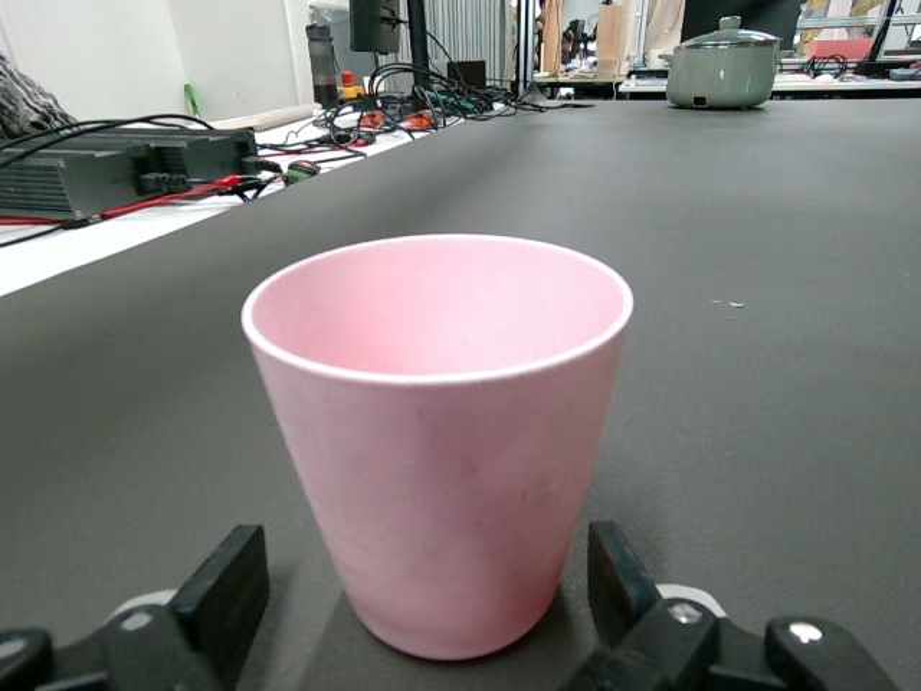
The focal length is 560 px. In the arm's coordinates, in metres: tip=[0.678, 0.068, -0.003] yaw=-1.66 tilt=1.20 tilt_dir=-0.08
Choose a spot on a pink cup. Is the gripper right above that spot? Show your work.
Pink cup: at (449, 435)
Where the gripper would land: (430, 562)
Gap right in the image ~ 0.010 m
Gap up in the image ~ -0.049 m (measured in the arm's xy plane; from this camera angle, the point appears above the landing spot)
Image right, in the arm's axes = (cos(yaw), sin(yaw)) = (cos(-1.66), sin(-1.66)) = (-0.089, -0.996)
Image up, in the arm's axes = (-sin(yaw), cos(yaw)) = (0.996, -0.089)
Move = gap right * image right + gap up * image up = 0.010 * (-0.089, -0.996) + (-0.049) * (0.996, -0.089) = (-0.050, -0.006) m
Target = tip + move = (0.678, 0.068) + (-0.050, -0.006) = (0.628, 0.062) m
Length of the move = sqrt((-0.050)**2 + (-0.006)**2) = 0.050 m
Lined up (within 0.02 m)? 0.050 >= 0.02, so no
